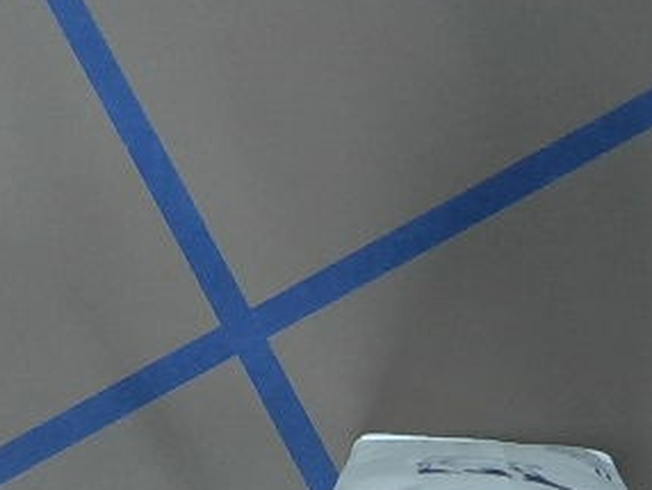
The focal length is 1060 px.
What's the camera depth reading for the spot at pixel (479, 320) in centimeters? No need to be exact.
31
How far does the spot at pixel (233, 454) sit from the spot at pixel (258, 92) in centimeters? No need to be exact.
11
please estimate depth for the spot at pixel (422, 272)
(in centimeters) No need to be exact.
31
